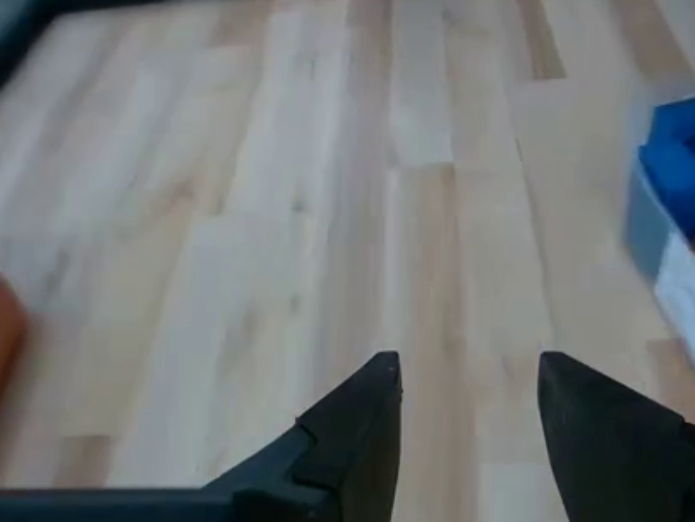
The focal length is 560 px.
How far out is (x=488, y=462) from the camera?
0.778 ft

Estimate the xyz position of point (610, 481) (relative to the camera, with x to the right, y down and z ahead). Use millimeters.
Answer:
(36, 30, 70)

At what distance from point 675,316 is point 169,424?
0.254m

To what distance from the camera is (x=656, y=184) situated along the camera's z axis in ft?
0.778

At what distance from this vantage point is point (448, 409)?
0.257 meters

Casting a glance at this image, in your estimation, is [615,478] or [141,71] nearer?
[615,478]

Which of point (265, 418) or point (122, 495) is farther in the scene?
point (265, 418)

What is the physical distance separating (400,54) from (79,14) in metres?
0.371

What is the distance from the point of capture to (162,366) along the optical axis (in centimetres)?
31.0

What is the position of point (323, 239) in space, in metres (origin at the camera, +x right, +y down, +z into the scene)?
(-0.013, -0.013, 0.344)

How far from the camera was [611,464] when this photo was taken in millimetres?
70

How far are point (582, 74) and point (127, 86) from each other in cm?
37.7

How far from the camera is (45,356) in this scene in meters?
0.331

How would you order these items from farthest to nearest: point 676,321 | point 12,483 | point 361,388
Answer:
point 12,483 > point 676,321 > point 361,388

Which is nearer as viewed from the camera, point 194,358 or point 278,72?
point 194,358

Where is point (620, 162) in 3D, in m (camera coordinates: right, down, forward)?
(0.172, -0.062, 0.334)

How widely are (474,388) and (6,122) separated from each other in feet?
1.512

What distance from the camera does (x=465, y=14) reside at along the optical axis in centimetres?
48.1

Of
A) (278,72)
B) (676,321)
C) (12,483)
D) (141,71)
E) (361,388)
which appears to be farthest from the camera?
(141,71)

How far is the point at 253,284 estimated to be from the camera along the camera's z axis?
333 mm

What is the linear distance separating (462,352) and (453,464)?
57 millimetres

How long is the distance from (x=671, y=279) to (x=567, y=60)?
0.234 metres

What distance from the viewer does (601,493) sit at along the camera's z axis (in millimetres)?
73
